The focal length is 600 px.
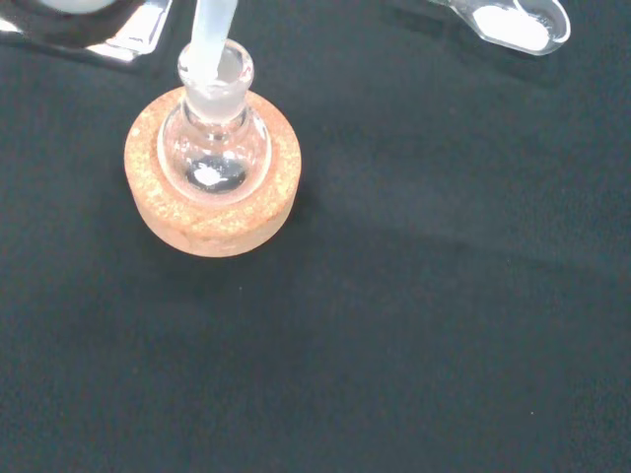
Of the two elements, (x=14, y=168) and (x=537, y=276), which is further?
(x=537, y=276)

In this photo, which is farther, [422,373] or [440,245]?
[440,245]

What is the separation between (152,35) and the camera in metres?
0.32

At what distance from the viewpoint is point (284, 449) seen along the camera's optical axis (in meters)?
0.26

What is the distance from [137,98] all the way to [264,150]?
0.08m

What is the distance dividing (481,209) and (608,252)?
2.78 inches

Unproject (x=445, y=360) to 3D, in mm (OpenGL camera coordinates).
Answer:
(59, -58, -283)

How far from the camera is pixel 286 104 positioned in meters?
0.32

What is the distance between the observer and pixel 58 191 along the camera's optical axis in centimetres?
28.2

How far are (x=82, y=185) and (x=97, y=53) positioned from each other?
7.5 centimetres

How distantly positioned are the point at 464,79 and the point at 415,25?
0.04 m

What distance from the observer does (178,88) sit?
0.28 metres

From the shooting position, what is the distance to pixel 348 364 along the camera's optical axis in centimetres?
27.5

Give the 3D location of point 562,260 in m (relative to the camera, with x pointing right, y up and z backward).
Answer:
(0.126, -0.012, -0.313)

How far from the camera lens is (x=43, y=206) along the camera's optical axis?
0.914 feet

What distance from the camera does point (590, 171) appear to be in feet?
1.10

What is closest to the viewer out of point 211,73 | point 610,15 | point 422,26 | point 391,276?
point 211,73

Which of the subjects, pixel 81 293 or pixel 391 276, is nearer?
pixel 81 293

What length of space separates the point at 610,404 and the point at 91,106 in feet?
0.95

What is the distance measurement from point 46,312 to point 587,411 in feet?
0.82

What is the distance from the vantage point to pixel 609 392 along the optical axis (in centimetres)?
29.1

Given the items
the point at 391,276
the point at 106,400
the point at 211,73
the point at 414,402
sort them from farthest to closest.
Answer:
the point at 391,276 → the point at 414,402 → the point at 106,400 → the point at 211,73

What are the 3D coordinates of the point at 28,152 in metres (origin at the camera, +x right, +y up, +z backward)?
(-0.137, 0.040, -0.287)
